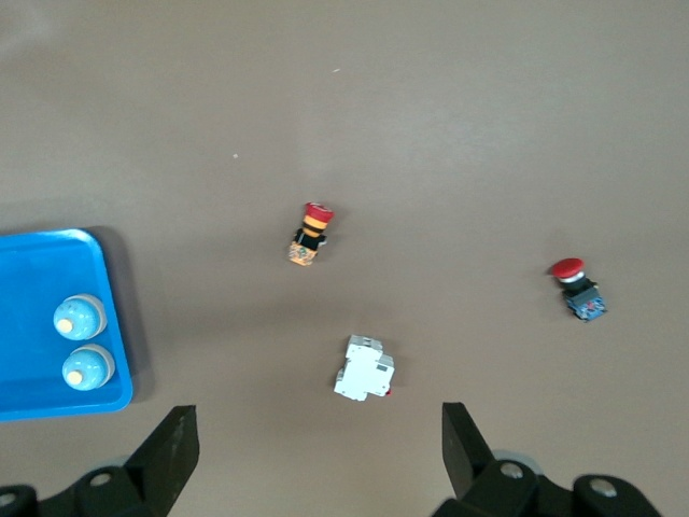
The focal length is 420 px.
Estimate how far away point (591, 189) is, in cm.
52.4
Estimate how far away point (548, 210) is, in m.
0.53
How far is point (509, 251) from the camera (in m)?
0.55
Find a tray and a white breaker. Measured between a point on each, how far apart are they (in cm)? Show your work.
Tray: pixel (46, 266), depth: about 58.2 cm
White breaker: pixel (367, 372), depth: about 55.2 cm
Gap in the image plane: about 47.1 cm
Depth gap = 58.2 - 55.2 = 3.0 cm
Distance = sqrt(gap in the image plane^2 + depth gap^2) = sqrt(47.1^2 + 3.0^2) = 47.2 cm
